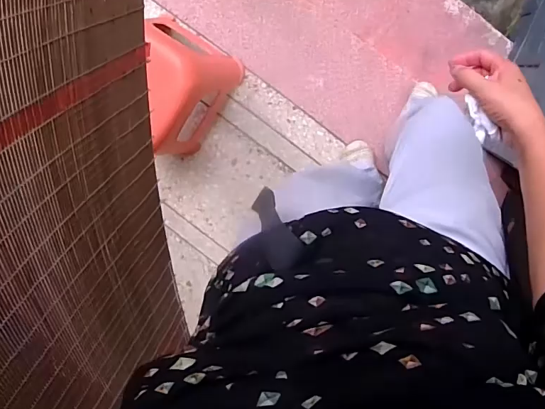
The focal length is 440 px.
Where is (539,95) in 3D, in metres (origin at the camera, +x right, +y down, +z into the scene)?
(0.616, -0.232, 0.845)

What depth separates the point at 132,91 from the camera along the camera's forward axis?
0.649 meters

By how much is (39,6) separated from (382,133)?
36.45 inches

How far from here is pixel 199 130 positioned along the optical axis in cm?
112.9

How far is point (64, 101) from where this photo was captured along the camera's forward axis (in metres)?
0.492

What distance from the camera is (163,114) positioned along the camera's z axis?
861 mm

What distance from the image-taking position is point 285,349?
0.225 m

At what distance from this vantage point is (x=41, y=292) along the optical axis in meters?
0.507

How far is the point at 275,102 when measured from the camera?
3.806ft

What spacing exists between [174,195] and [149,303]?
50.2cm

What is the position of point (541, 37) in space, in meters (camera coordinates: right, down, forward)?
(0.720, -0.421, 0.936)

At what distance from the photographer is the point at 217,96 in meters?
1.084

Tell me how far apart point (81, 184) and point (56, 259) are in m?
0.110

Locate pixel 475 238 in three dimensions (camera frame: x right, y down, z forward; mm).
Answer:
(217, 41, 432)

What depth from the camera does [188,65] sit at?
0.898 meters
